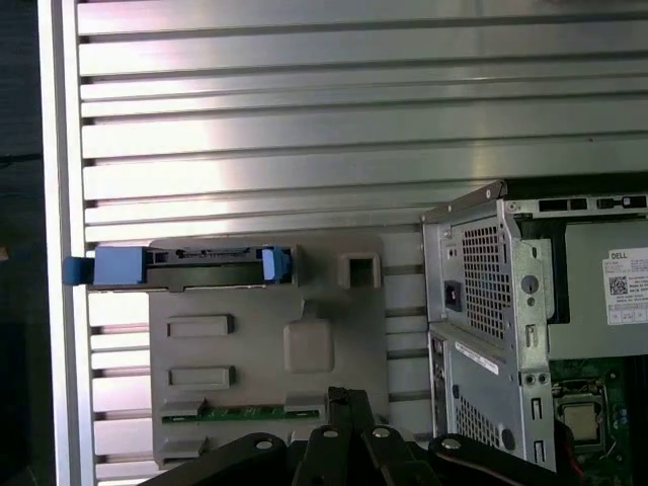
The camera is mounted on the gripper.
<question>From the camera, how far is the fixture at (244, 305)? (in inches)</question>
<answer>14.5 in</answer>
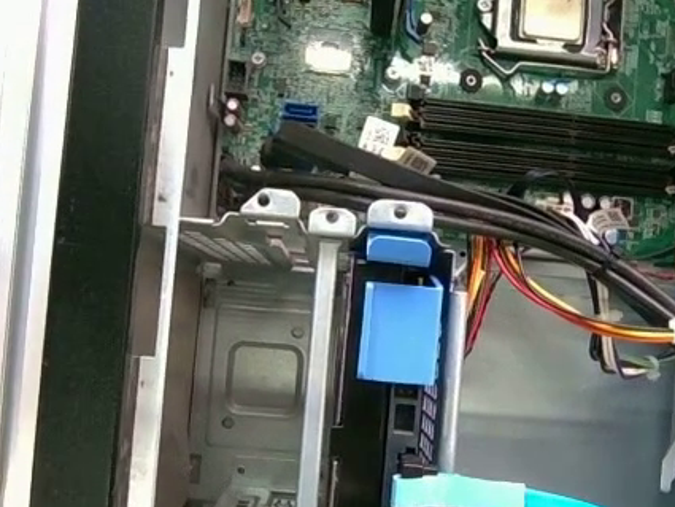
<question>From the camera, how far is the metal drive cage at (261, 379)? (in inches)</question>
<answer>12.4 in</answer>
